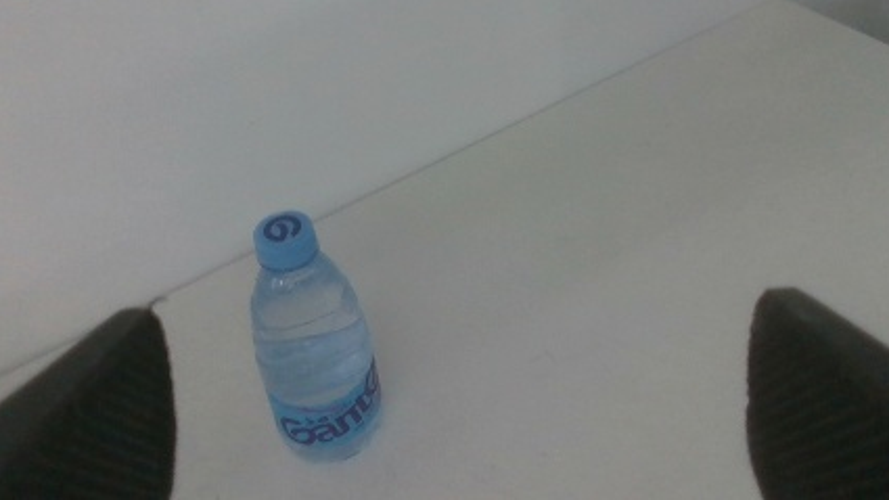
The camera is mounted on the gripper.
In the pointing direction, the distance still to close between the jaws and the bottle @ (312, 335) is 0.320 m.
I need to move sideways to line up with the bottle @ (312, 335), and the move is 0.066 m to the left.
